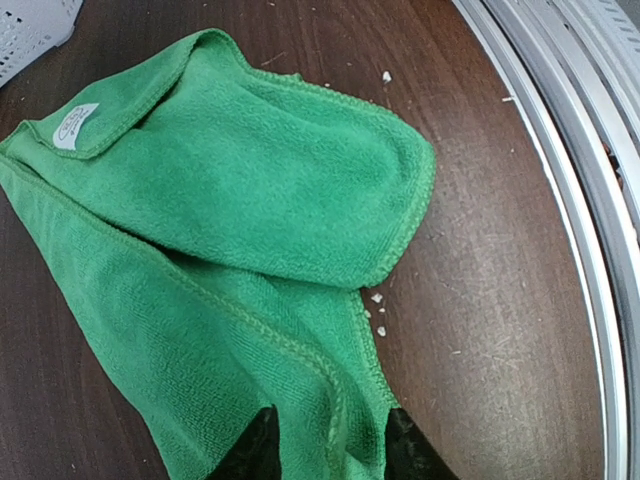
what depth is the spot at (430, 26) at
Approx. 0.169 m.
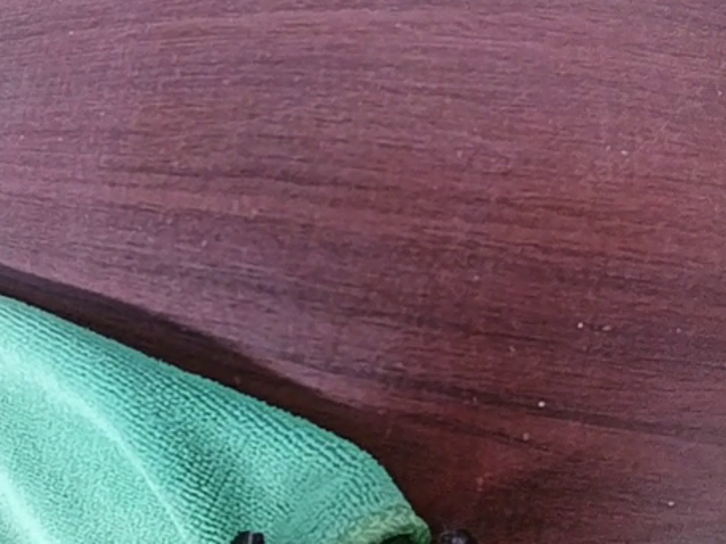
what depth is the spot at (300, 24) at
Approx. 0.111 m.
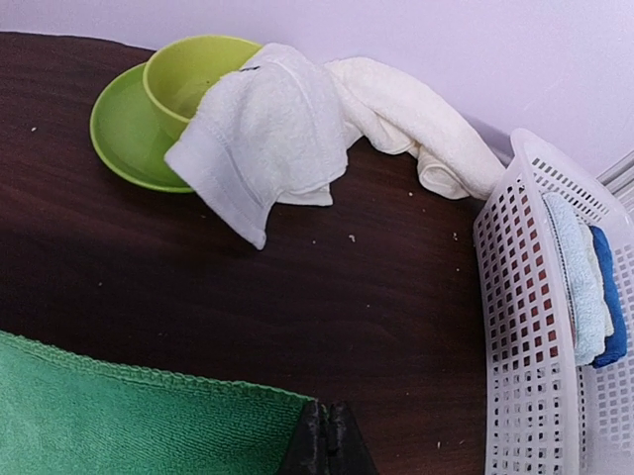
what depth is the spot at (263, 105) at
Approx. 0.186 m.
